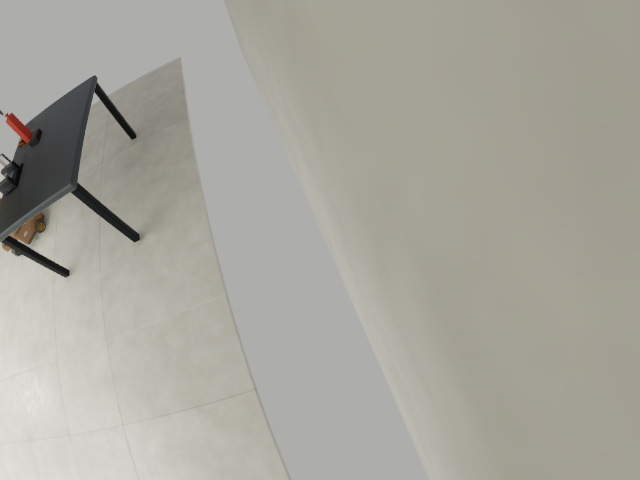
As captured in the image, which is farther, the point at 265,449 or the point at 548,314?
the point at 265,449

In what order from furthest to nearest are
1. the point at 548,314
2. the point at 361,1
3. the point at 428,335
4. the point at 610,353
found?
1. the point at 428,335
2. the point at 361,1
3. the point at 548,314
4. the point at 610,353

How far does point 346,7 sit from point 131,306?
2.29 metres

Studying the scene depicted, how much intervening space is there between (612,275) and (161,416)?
2183mm

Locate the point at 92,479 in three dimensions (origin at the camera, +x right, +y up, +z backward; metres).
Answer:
(-1.600, -1.684, -1.458)

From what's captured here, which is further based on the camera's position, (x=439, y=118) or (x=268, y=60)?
(x=268, y=60)

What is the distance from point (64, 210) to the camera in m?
2.50

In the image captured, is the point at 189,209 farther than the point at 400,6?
Yes

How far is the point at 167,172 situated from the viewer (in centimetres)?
245.3

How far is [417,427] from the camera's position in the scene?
104.6 cm

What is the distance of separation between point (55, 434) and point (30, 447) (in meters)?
0.45

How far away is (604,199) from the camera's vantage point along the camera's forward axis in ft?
0.34

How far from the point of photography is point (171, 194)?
2.35 meters

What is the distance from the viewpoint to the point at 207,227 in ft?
7.12

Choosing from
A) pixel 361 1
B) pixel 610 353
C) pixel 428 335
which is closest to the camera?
pixel 610 353

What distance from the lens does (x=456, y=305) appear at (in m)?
0.33

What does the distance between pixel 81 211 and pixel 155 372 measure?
5.668ft

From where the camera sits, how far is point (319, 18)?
35.9cm

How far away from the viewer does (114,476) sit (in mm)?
1475

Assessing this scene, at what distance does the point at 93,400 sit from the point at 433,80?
8.441 feet

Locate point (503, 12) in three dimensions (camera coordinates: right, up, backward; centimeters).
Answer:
(8.6, 10.6, -11.0)

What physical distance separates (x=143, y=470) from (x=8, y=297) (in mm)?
2295

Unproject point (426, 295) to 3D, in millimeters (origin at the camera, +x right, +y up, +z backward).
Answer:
(143, -75, -420)
